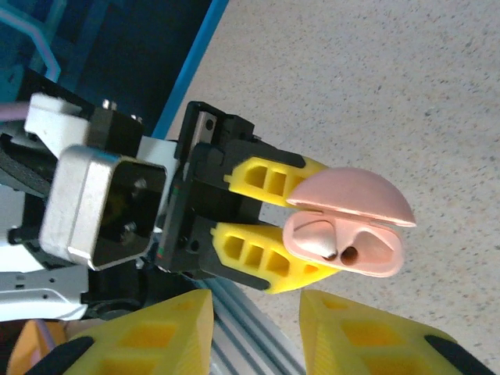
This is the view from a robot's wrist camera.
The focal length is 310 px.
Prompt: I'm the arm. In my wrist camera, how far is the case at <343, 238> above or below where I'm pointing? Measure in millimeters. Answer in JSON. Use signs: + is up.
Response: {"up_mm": 2}

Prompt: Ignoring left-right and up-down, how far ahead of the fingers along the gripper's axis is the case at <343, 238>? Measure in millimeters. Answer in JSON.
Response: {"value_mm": 32}

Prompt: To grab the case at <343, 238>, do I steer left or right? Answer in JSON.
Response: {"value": "right"}

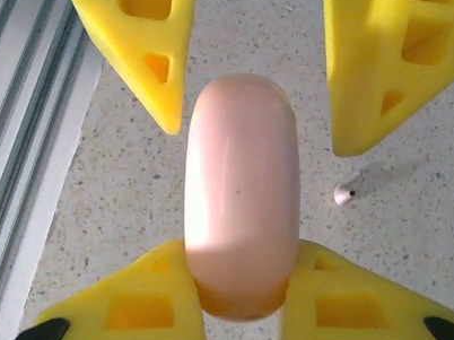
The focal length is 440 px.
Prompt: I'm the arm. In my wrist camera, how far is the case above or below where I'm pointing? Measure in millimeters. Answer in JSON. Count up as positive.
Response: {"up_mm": 28}

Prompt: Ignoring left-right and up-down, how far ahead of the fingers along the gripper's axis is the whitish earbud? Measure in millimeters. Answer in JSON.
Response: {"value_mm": 194}

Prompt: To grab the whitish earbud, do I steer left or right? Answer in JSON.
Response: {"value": "right"}

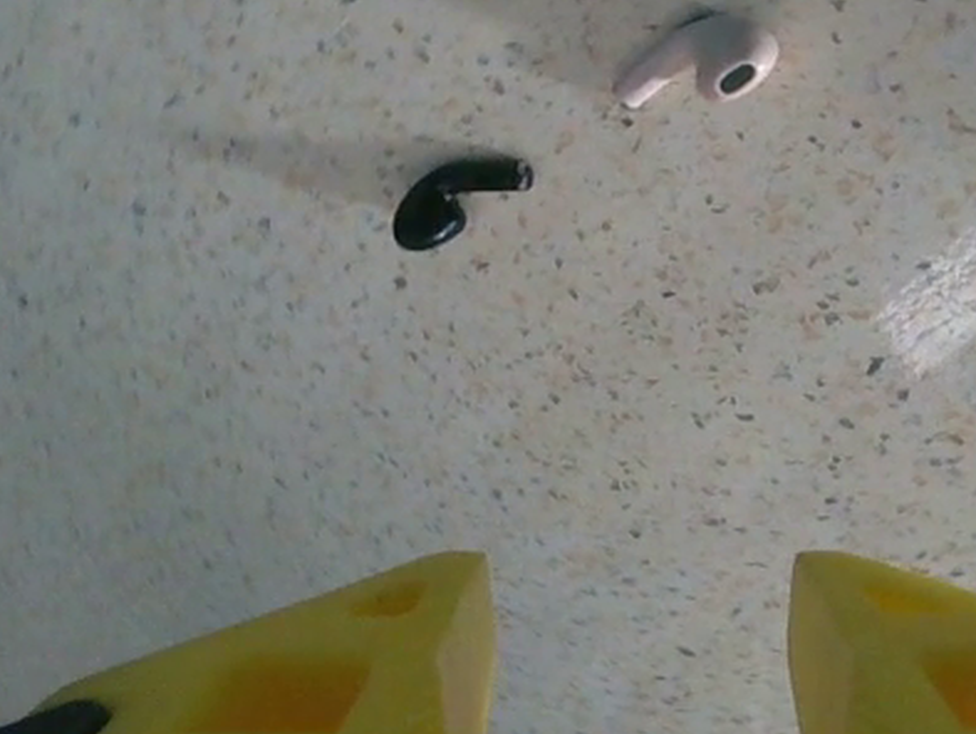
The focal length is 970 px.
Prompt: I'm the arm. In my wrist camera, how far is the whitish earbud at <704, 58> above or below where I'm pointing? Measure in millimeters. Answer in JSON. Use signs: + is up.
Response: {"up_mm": 27}

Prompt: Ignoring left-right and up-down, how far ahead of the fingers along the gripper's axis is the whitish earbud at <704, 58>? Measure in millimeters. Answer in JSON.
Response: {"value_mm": 92}

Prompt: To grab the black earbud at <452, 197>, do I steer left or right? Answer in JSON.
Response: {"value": "left"}

